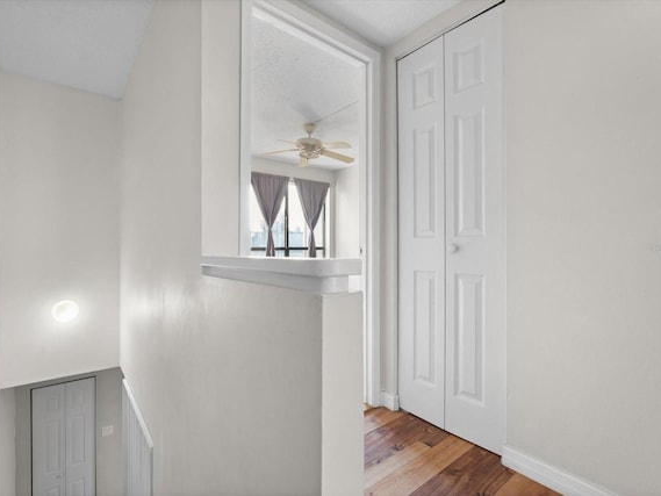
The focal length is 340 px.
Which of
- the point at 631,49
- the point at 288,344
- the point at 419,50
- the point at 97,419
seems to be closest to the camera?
the point at 288,344

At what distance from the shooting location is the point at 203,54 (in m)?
1.23

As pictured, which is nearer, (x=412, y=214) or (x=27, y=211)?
(x=412, y=214)

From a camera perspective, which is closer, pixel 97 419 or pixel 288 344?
pixel 288 344

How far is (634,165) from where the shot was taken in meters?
1.26

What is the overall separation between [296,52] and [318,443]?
2.48 metres

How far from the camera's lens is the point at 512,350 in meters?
1.58

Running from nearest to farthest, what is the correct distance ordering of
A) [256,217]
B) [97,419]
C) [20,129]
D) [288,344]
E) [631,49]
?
[288,344], [631,49], [20,129], [97,419], [256,217]

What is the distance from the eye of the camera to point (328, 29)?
6.42ft

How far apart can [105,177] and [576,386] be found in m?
3.51

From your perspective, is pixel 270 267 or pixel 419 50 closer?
pixel 270 267

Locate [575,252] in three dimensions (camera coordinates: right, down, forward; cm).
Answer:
(97, 2, 139)

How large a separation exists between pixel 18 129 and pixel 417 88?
2930mm

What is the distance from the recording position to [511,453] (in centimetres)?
155

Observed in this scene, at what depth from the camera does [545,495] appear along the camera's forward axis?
4.57ft

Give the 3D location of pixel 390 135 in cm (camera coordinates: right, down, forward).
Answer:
(38, -71, 216)

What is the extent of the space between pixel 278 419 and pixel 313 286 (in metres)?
0.34

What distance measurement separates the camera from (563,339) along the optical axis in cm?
142

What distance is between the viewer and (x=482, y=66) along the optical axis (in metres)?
1.74

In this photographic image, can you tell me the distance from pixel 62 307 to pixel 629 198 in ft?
11.8

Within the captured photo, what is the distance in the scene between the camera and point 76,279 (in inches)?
109

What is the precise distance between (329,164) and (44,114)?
4.11 m

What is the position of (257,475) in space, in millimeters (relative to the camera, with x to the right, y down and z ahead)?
(-188, 581, 869)
